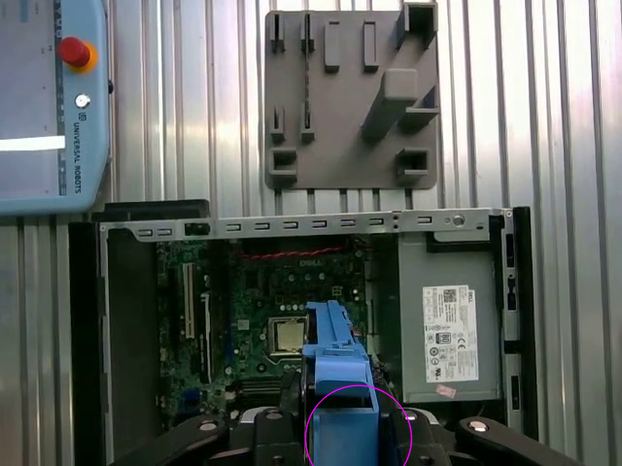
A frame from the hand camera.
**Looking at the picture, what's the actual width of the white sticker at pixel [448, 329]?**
~42 mm

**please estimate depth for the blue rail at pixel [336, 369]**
~135 mm

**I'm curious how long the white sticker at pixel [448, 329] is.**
~78 mm

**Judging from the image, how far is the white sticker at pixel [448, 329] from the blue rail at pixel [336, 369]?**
~204 mm

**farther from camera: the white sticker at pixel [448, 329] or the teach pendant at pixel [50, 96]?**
The teach pendant

